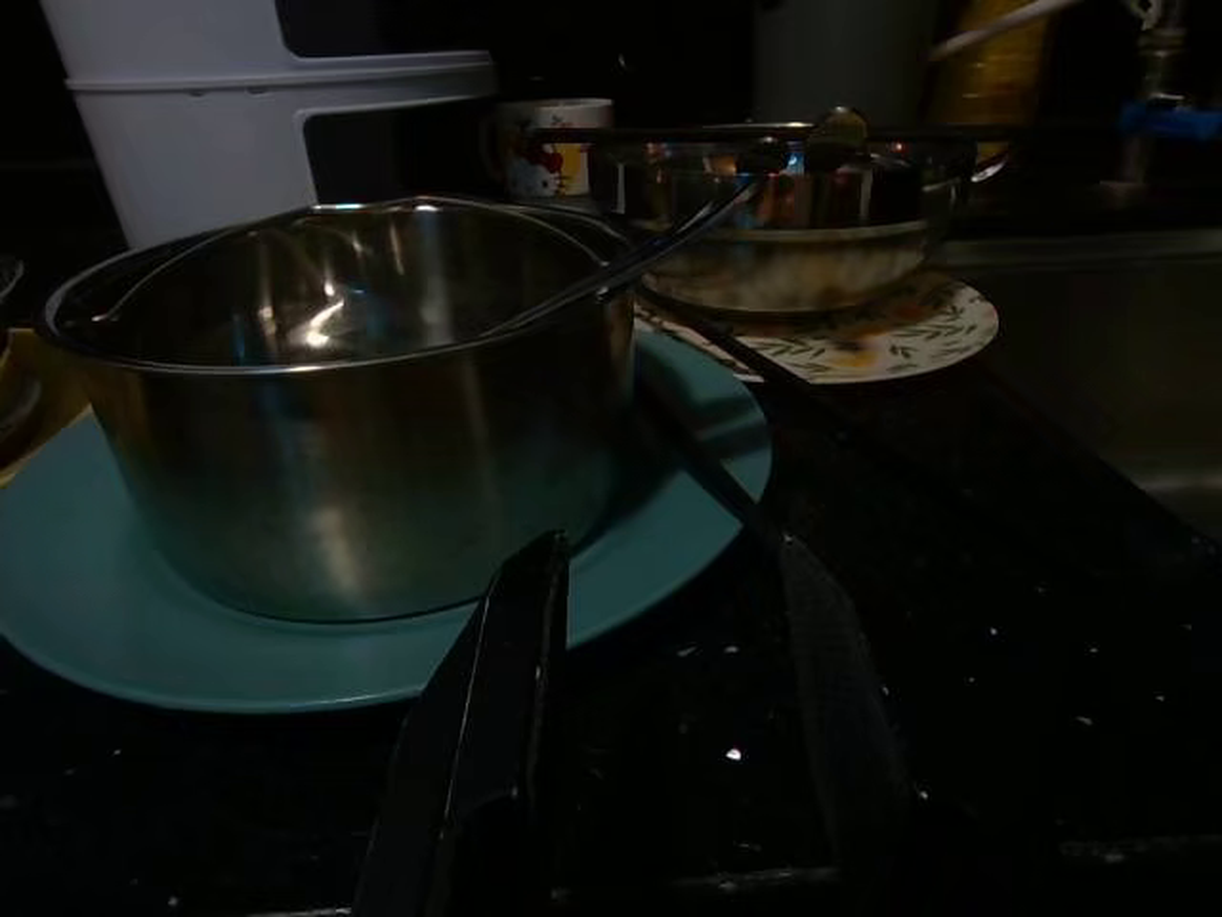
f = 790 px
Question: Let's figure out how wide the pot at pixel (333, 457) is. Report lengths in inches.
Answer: Roughly 5 in

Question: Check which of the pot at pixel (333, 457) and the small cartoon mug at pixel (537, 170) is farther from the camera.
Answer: The small cartoon mug

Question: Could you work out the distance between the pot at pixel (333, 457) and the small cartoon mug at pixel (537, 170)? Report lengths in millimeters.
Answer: Roughly 422 mm

